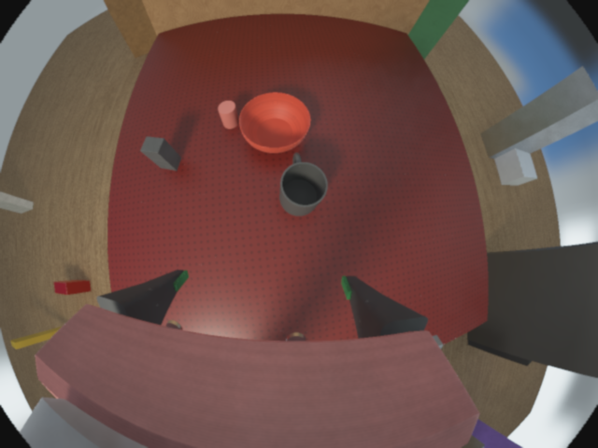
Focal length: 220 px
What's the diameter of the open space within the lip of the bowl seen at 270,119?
150 mm.
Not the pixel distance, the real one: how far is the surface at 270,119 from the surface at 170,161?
255 mm.
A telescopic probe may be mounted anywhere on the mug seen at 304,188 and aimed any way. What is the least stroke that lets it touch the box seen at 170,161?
254 mm.
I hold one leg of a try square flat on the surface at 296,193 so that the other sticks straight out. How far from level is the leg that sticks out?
90°.
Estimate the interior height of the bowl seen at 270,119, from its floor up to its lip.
60 mm.
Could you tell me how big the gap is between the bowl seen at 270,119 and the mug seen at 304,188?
17 mm.
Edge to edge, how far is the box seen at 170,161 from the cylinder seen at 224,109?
129 mm.
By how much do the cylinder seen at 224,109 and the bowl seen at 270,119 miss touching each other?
19 mm.
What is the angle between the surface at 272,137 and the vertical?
90°.
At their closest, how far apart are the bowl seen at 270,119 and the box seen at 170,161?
156 mm.
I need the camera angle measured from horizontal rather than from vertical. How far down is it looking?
80°.
